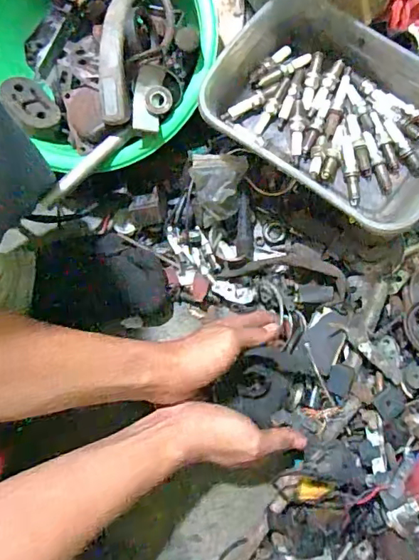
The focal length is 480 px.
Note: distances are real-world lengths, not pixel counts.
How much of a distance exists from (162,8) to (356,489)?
53.1cm

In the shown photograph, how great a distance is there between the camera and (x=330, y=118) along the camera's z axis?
48.2 centimetres

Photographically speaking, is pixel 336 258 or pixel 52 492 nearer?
pixel 52 492

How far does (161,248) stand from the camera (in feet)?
1.90

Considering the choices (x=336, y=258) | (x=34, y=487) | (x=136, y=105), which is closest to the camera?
(x=34, y=487)

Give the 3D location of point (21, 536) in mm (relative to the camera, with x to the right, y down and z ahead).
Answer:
(-123, 169, 389)

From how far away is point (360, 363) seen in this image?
501 mm

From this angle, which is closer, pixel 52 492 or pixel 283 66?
pixel 52 492

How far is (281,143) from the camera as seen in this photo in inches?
19.40

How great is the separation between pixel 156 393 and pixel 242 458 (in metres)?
0.10

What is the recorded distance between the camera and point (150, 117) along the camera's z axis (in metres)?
0.48

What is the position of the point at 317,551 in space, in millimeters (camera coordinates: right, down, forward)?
(113, 261, 518)

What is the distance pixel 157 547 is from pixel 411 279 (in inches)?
15.32

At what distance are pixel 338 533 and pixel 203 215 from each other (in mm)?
346

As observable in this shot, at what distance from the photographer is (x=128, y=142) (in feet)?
1.62

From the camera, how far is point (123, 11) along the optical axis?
0.47m

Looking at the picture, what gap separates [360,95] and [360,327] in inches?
9.72

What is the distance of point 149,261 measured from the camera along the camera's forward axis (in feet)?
1.90

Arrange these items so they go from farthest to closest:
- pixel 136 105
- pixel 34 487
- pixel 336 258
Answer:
pixel 336 258 > pixel 136 105 > pixel 34 487

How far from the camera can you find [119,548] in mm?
571

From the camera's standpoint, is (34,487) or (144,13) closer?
(34,487)

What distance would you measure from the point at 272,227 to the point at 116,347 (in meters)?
0.24

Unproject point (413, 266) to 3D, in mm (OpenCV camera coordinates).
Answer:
(229, -18, 515)
